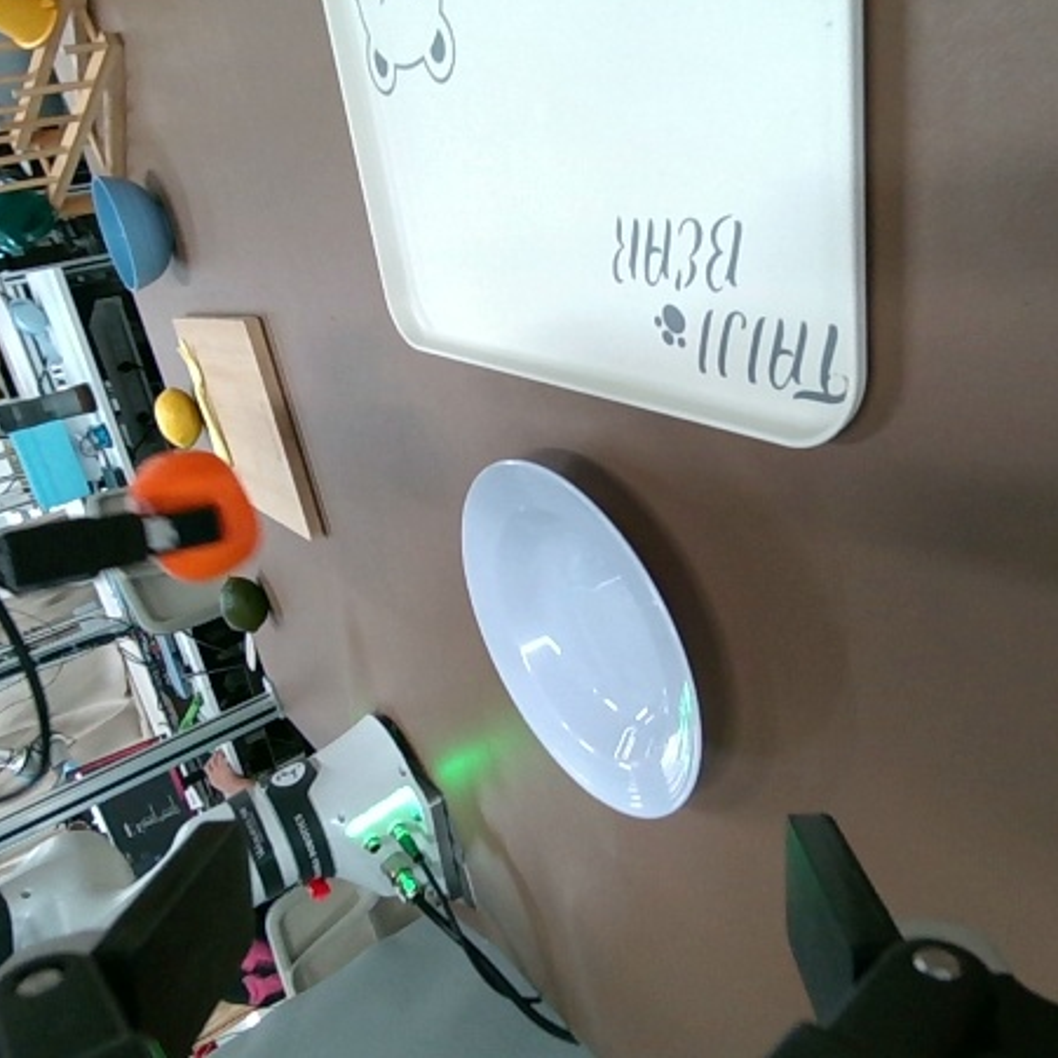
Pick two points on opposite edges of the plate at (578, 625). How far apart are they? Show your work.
Real size ≈ 21.3 cm
Edge pixels: (495, 466), (668, 812)
Size in the image = √((668 - 495)² + (812 - 466)²) = 387 px
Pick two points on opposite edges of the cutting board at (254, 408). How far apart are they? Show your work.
Real size ≈ 25.8 cm
Edge pixels: (216, 318), (309, 539)
Size in the image = √((309 - 216)² + (539 - 318)²) = 240 px
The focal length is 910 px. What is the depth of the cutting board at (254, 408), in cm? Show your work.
Depth = focal length · real size / size in the image = 910 · 25.8 / 240 = 97.8 cm
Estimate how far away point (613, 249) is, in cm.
41.6
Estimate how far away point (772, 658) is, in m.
0.429
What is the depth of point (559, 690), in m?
0.585
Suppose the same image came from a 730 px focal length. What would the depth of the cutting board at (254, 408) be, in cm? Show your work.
Depth = focal length · real size / size in the image = 730 · 25.8 / 240 = 78.5 cm
